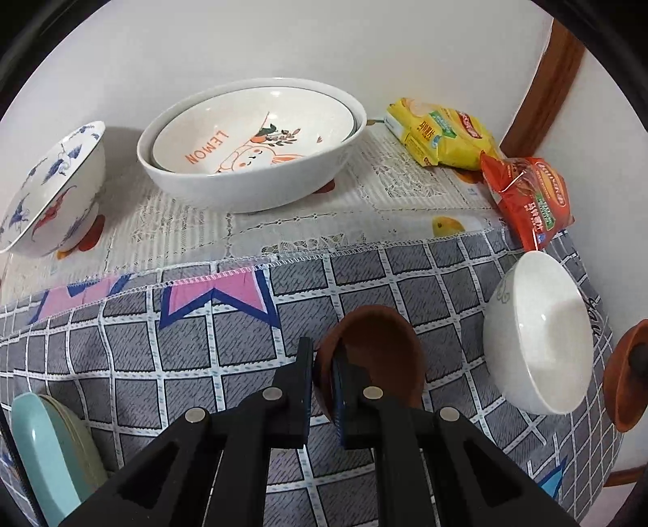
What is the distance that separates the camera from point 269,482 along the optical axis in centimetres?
10.8

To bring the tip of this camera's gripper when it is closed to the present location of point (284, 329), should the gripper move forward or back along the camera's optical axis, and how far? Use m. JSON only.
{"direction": "forward", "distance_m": 0.021}

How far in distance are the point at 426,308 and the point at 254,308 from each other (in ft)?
0.388

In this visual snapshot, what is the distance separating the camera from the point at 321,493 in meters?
0.107

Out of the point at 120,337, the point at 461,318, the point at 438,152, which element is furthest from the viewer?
the point at 438,152

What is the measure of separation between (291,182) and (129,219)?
170 millimetres

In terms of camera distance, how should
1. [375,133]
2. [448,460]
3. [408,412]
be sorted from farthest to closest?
[375,133]
[408,412]
[448,460]

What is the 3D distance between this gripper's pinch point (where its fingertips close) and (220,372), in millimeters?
64

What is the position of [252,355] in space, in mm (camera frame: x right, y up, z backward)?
(-41, -44, -143)

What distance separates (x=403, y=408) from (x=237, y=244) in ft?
0.492

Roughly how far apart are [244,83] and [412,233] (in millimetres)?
245

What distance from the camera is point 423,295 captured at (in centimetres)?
16.9

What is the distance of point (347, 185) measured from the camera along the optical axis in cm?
22.3

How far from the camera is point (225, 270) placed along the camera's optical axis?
15.8 centimetres

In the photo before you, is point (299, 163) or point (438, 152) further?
point (438, 152)

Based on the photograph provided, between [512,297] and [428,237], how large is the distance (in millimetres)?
91

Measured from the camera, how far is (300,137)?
0.228 metres

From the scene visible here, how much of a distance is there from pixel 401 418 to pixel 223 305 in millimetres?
125

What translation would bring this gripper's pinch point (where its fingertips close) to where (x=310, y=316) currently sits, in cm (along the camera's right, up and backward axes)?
(-0.6, 1.3, -2.5)

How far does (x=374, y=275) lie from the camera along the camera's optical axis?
0.172m

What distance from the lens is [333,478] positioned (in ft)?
0.370

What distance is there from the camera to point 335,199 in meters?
0.211

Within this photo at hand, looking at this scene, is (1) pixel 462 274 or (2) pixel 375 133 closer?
(1) pixel 462 274

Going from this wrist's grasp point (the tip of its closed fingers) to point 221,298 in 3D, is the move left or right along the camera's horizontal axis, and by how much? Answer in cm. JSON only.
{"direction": "left", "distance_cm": 6.3}

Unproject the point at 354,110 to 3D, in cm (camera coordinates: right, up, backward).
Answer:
(3.1, 15.2, -18.1)

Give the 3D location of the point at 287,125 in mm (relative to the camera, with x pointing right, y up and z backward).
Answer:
(-36, 171, -233)

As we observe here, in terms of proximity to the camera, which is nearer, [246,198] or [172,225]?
[246,198]
